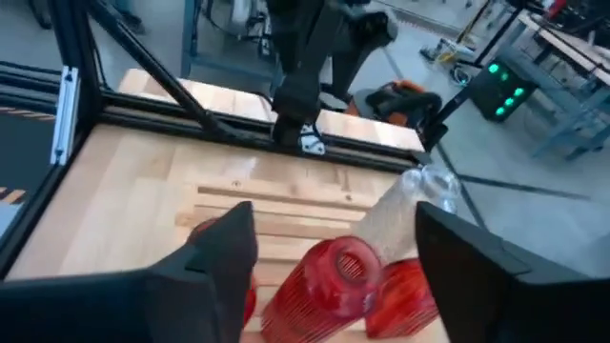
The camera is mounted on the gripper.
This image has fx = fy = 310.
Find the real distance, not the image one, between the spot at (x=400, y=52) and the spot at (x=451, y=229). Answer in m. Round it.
roughly 3.8m
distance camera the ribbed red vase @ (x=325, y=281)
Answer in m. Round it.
roughly 0.2m
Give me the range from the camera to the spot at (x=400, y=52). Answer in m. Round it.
roughly 3.5m
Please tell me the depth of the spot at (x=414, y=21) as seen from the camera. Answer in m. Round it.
roughly 4.3m
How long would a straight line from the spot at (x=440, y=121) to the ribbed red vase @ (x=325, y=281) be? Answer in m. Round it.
roughly 1.7m
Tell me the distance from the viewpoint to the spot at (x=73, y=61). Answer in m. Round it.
roughly 0.5m
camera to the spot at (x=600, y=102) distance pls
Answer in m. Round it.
roughly 2.5m
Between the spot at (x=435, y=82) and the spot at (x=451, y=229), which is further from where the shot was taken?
the spot at (x=435, y=82)
